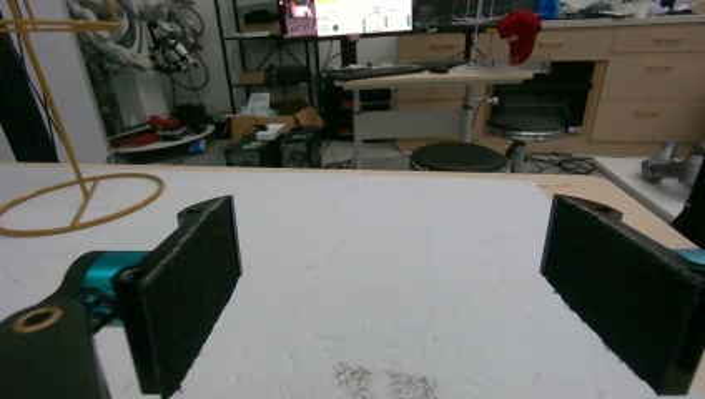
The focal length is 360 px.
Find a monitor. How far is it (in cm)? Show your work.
Position in the image: (315, 19)
Endpoints: (281, 19), (411, 19)
Apparent size = 411 - 281 = 130 px
Real size ~ 59.1 cm
Depth = focal length * real size / apparent size = 360 * 59.1 / 130 = 163.7 cm
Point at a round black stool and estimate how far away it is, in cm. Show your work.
Position in the image: (444, 157)
Endpoints: (411, 155), (504, 159)
Apparent size = sqrt((504 - 411)**2 + (159 - 155)**2) = 93 px
Real size ~ 29.8 cm
Depth = focal length * real size / apparent size = 360 * 29.8 / 93 = 115.4 cm
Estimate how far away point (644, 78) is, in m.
2.192
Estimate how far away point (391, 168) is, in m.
2.349
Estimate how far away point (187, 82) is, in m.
3.249
